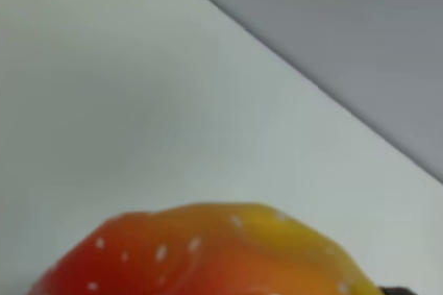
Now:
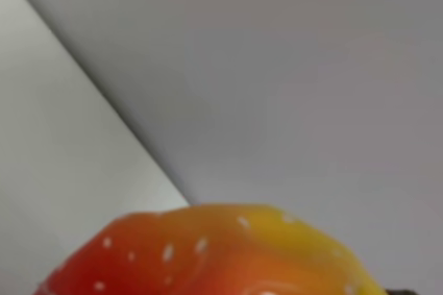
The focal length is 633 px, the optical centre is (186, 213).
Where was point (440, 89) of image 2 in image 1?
out of view
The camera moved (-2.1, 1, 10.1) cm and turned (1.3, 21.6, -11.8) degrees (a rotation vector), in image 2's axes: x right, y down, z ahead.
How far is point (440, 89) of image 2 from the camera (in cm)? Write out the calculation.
Match in image 1: out of view, so can't triangulate
Estimated depth ≈ 19.0 cm
